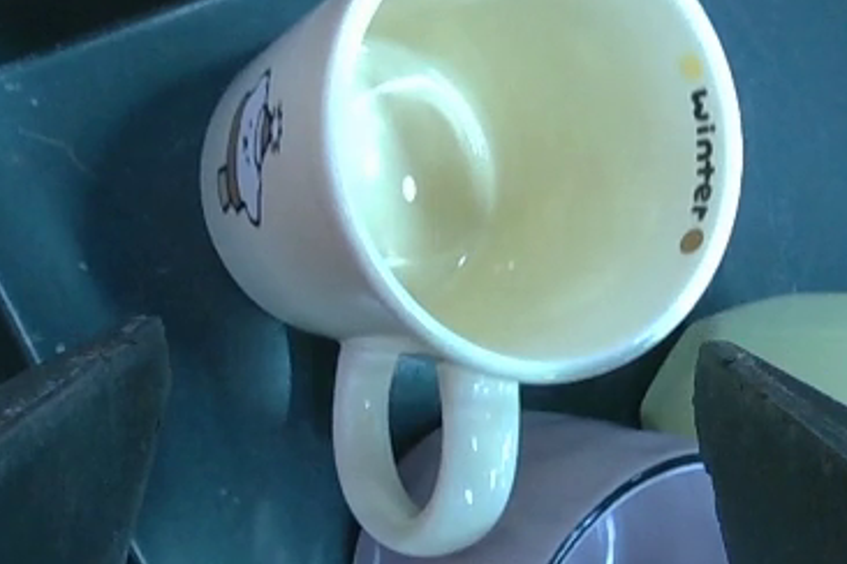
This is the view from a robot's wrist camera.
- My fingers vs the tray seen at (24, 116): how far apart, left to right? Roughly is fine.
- Taken left-right from the claw, the tray seen at (24, 116) is located 91 mm to the left.
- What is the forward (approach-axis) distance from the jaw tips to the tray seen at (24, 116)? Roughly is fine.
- The forward offset of the tray seen at (24, 116) from the gripper's fingertips along the approach axis is 65 mm.
